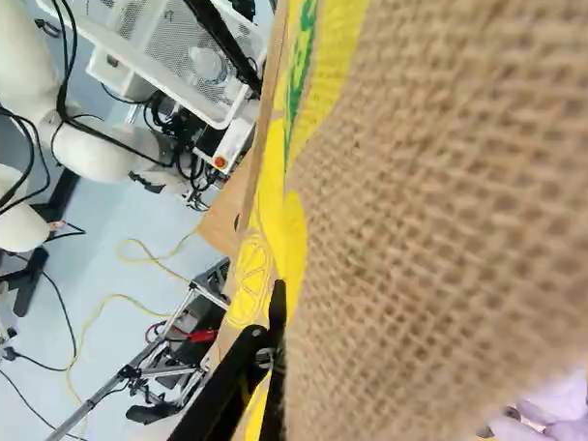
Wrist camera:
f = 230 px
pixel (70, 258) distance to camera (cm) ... 144.7
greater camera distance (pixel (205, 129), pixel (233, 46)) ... pixel (205, 129)
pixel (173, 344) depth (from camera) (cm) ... 86.4
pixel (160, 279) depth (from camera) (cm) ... 138.7
